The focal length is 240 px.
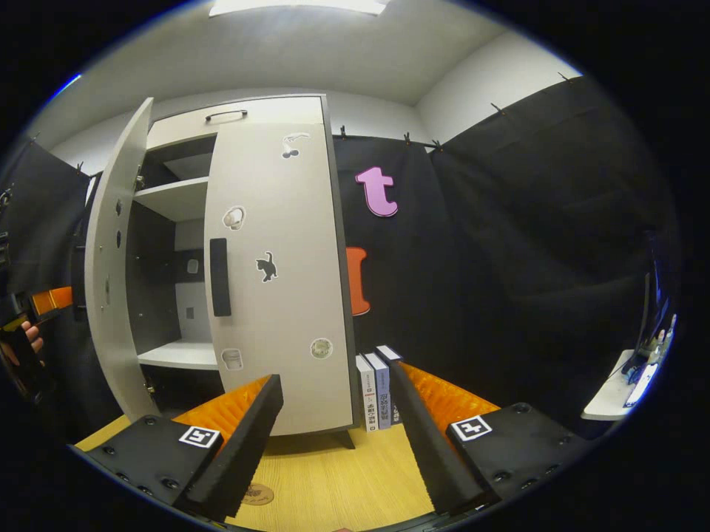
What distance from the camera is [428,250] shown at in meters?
1.085

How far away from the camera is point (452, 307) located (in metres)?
1.081

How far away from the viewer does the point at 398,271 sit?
103.4 cm

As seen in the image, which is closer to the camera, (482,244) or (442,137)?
(482,244)

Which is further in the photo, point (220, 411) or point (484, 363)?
point (484, 363)

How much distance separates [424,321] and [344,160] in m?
0.948

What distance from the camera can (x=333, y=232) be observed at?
45.0 cm

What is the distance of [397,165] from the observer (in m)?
1.121

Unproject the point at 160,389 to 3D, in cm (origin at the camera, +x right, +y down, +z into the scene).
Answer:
(-54.0, 40.3, 40.6)

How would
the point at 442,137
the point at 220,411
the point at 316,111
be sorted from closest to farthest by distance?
the point at 220,411 → the point at 316,111 → the point at 442,137

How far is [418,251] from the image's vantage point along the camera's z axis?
107.1 centimetres

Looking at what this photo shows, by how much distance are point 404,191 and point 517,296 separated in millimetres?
773

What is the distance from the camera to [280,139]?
17.61 inches

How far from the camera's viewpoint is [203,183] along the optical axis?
43.0 centimetres

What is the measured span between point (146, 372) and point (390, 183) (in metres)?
1.278

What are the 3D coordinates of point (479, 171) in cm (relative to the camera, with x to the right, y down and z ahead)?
(63.2, -52.6, 96.5)

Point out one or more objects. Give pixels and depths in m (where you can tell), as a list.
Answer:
- dark handle [219,277]: 0.360 m
- wooden bench [333,473]
- cabinet [178,140]: 0.394 m

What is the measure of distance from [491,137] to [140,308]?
1534 mm
